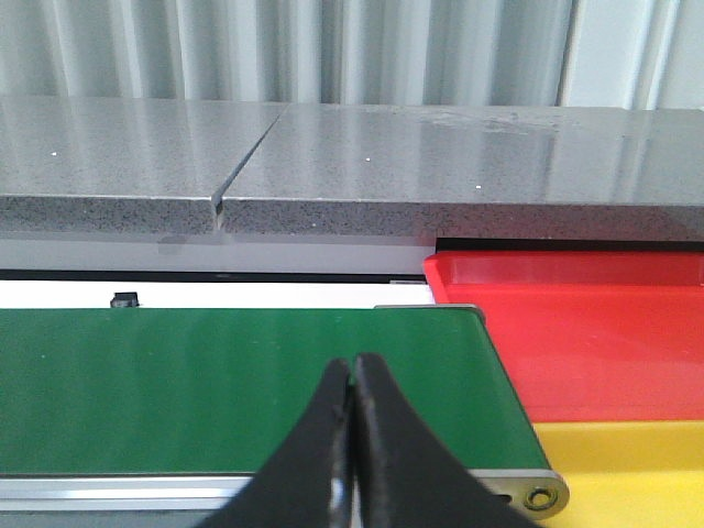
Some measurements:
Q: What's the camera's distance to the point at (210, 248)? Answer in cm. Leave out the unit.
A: 53.9
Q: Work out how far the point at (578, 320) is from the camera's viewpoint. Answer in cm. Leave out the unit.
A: 49.4
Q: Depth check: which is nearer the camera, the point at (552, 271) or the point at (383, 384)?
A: point at (383, 384)
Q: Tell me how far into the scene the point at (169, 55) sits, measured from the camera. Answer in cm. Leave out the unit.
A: 100.5
